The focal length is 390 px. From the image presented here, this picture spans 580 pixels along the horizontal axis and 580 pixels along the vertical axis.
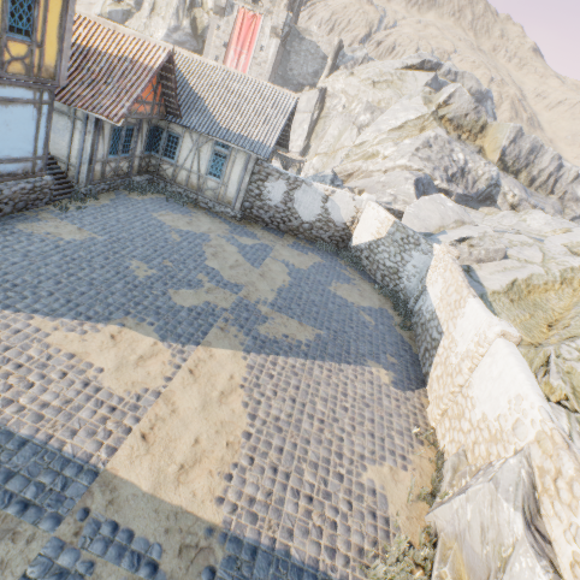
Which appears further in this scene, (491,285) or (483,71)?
(483,71)

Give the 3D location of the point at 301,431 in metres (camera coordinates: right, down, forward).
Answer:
(0.25, 3.02, 8.66)

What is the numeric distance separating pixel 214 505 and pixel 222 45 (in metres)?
52.3

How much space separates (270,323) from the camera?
11936 mm

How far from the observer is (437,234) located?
18.0m

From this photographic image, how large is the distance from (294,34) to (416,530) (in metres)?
53.4

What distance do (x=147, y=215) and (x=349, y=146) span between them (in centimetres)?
2776

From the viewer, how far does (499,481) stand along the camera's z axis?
6.50 meters

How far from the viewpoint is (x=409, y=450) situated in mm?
9360

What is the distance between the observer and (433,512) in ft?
25.2

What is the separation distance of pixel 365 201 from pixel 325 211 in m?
2.07

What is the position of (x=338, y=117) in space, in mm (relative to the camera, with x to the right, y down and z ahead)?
(5457, -19496, 41691)

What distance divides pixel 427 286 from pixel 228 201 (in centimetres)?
1016

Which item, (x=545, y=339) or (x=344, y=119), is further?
(x=344, y=119)

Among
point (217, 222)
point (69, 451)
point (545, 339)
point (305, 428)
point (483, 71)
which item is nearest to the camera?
point (69, 451)

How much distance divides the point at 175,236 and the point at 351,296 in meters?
7.46

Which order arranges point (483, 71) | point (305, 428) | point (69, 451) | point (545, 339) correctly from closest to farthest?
point (69, 451), point (305, 428), point (545, 339), point (483, 71)

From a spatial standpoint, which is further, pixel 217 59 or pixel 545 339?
pixel 217 59

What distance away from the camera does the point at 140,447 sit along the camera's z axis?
6995 millimetres

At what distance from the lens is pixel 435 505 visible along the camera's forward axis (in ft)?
26.0

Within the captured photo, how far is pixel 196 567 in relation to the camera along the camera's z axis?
5786 mm

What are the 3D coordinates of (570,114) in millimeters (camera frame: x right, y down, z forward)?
(54437, -34159, 72152)

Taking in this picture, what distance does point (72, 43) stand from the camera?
13.8 metres
